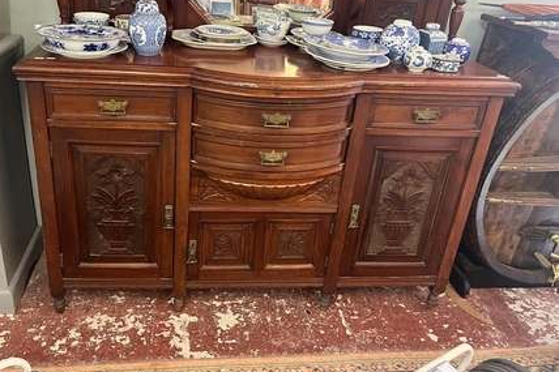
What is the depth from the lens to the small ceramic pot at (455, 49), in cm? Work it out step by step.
Edges: (447, 41), (469, 56)
Actual size across the view ≈ 9.5 cm
Size in the image = √((469 - 447)² + (56 - 41)²) = 27 px
Focal length ≈ 470 px
Distance = focal length × actual size / size in the image = 470 × 9.5 / 27 = 165.4 cm
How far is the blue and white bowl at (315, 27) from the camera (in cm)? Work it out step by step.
Edges: (301, 24), (333, 24)
Actual size across the view ≈ 11.4 cm
Size in the image = 333 - 301 = 32 px
Distance = focal length × actual size / size in the image = 470 × 11.4 / 32 = 167.4 cm
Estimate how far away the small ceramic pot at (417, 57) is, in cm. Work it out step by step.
Edges: (402, 59), (432, 59)
Actual size across the view ≈ 9.7 cm
Size in the image = 432 - 402 = 30 px
Distance = focal length × actual size / size in the image = 470 × 9.7 / 30 = 152.0 cm
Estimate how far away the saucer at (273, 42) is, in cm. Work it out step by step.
Edges: (256, 39), (287, 41)
Actual size across the view ≈ 11.3 cm
Size in the image = √((287 - 256)² + (41 - 39)²) = 31 px
Distance = focal length × actual size / size in the image = 470 × 11.3 / 31 = 171.3 cm
